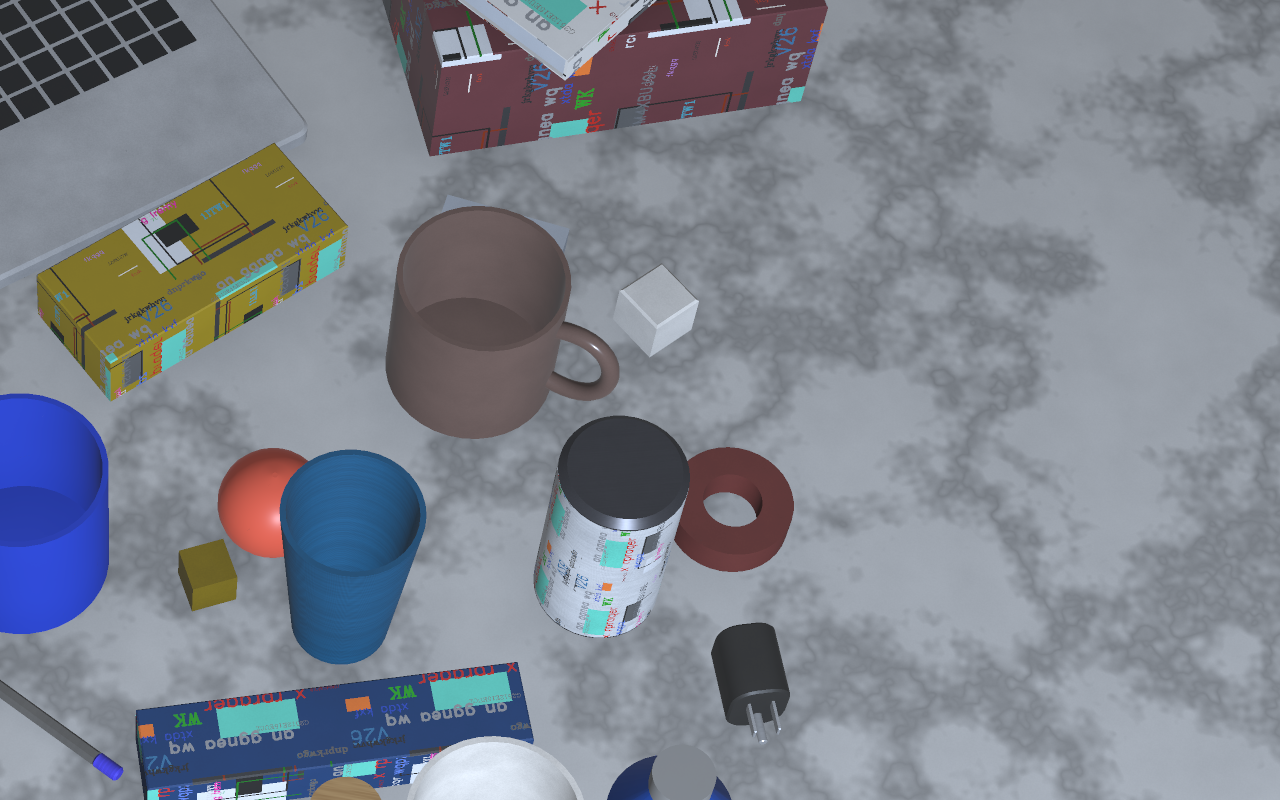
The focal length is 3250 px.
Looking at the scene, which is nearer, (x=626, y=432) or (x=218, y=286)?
(x=626, y=432)

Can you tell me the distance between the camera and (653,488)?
1603 millimetres

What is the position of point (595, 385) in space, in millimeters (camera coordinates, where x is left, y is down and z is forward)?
(24, -8, 1730)

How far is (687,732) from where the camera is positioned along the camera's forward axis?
5.485ft

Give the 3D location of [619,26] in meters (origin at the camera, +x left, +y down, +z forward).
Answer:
(0.011, -0.205, 1.787)

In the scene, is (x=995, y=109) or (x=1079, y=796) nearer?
(x=1079, y=796)

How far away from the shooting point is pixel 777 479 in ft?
5.700

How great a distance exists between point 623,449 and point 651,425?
0.021 m

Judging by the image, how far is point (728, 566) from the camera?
5.644 feet

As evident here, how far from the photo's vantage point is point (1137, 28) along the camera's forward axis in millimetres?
1963

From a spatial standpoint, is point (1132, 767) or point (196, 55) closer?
point (1132, 767)

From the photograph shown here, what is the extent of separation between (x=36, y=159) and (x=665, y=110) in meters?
0.357

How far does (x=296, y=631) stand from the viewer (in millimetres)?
1658

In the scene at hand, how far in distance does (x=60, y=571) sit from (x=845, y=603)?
41.3 centimetres

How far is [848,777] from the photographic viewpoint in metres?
1.671

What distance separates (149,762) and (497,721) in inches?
6.80

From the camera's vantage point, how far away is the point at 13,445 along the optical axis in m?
1.655

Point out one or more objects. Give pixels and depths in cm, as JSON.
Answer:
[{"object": "cube", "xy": [655, 310], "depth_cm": 176.9}]
